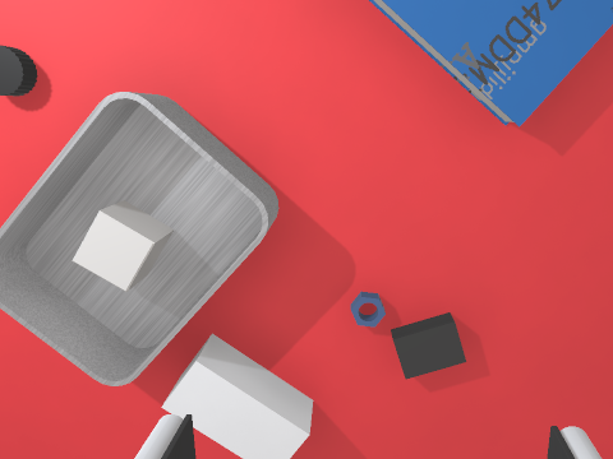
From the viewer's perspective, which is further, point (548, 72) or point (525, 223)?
point (525, 223)

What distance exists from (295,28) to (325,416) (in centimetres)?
25.1

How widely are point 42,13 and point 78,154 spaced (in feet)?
0.29

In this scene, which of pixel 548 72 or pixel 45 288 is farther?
pixel 45 288

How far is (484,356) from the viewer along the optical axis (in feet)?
1.08

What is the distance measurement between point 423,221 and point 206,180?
0.446 feet

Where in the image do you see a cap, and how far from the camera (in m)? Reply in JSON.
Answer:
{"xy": [5, 70], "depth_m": 0.297}

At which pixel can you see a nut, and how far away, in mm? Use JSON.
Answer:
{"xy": [372, 318], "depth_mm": 323}

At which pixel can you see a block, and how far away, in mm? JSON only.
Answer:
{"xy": [428, 346], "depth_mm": 315}

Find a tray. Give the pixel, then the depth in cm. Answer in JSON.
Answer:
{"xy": [157, 188], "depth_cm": 31.7}

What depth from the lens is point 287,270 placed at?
12.85 inches

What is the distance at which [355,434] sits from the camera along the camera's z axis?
1.148ft

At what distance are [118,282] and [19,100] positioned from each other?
125 mm

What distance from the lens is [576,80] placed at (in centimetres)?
28.7

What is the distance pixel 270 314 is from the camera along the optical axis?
0.33m

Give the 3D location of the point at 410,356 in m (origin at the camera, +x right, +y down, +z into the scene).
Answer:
(0.066, 0.081, 0.317)

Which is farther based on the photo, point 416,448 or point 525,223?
point 416,448

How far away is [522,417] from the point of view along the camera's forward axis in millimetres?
339

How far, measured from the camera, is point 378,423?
347 mm

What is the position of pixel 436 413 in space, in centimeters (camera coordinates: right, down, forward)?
(8.9, 12.7, 34.2)

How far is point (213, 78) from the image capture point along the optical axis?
303 mm

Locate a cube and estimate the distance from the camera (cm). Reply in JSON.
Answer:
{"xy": [123, 245], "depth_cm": 29.0}
